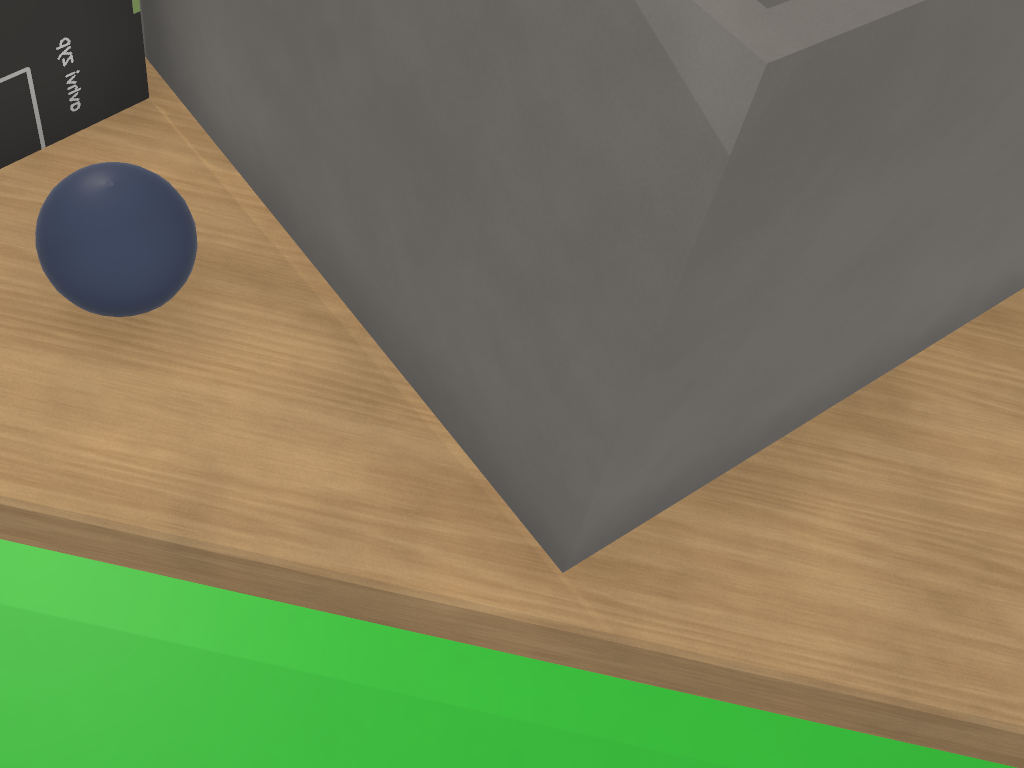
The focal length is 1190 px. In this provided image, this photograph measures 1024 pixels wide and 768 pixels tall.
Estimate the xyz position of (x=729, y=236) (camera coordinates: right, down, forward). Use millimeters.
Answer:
(54, -37, 296)

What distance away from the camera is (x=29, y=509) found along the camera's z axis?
40.2 centimetres

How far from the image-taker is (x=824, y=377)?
1.459 feet

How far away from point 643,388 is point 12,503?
0.219 metres

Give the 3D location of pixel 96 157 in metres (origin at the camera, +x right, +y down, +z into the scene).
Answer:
(-0.175, -0.096, 0.502)

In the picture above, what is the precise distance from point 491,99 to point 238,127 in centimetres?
19.3

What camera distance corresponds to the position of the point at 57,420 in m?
0.422

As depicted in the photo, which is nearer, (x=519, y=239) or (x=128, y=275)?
(x=519, y=239)

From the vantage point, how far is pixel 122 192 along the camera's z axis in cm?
41.7

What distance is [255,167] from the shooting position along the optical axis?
0.493 meters

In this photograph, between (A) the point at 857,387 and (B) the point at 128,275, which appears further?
(A) the point at 857,387

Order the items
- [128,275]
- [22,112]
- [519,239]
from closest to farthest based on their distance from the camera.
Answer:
[519,239], [128,275], [22,112]

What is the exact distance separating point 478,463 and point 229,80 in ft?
0.610

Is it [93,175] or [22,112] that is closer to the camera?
[93,175]

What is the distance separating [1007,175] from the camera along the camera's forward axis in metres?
0.404

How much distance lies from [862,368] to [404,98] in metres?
0.215

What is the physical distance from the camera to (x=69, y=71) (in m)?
0.484

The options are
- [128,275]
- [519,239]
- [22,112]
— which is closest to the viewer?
[519,239]

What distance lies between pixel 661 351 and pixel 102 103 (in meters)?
0.305

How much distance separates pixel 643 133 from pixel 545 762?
3.469ft

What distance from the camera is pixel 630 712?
1289 mm

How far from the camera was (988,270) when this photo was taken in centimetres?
48.2

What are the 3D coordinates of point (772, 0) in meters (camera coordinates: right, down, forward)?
(0.133, -0.196, 0.610)
